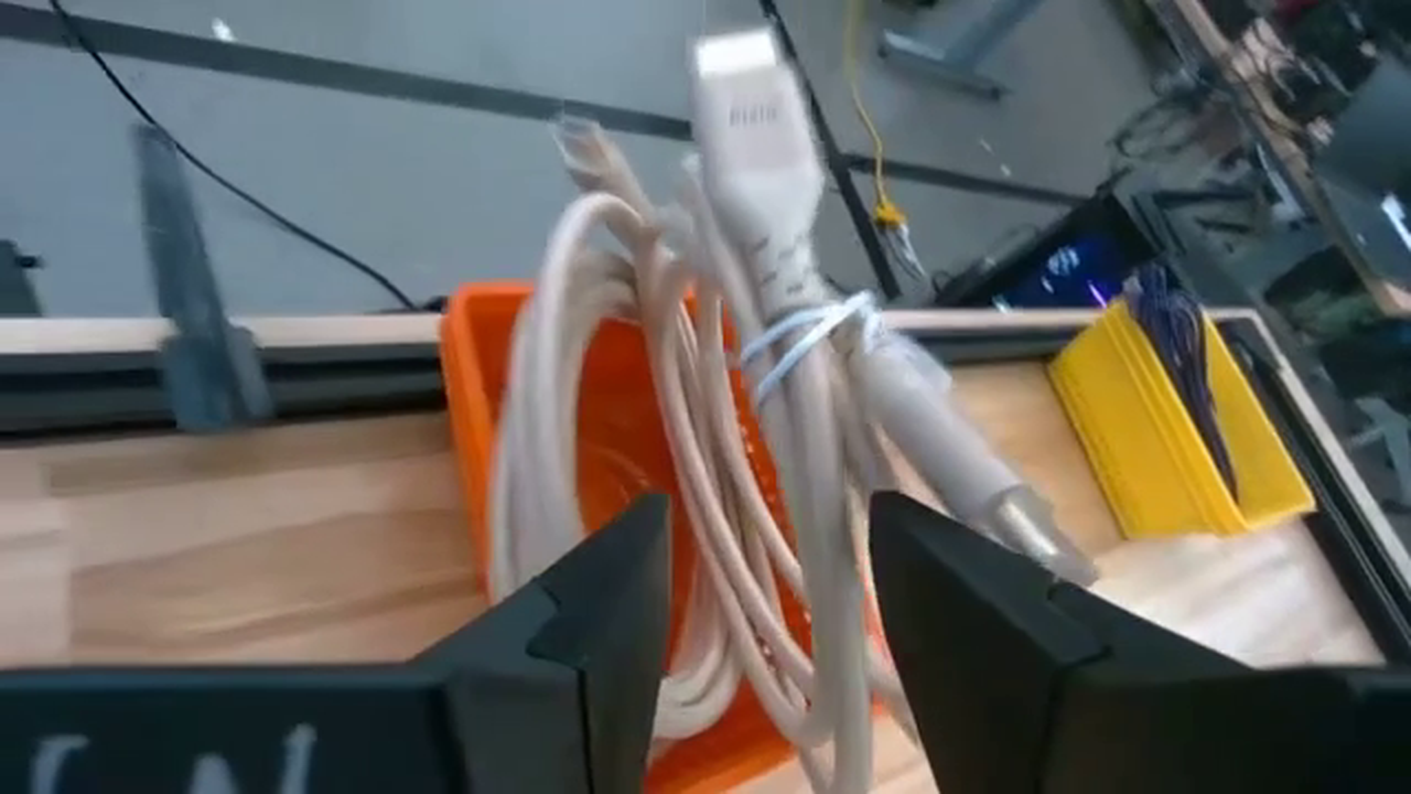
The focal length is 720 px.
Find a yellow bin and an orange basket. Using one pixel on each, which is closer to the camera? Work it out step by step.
Yellow bin: pixel (1154, 464), depth ≈ 42.8 cm
Orange basket: pixel (741, 748), depth ≈ 20.2 cm
Compare the depths: 20.2 < 42.8
Closer: orange basket
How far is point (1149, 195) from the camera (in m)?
1.201
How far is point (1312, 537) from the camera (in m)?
0.598
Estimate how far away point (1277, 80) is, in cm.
165.7
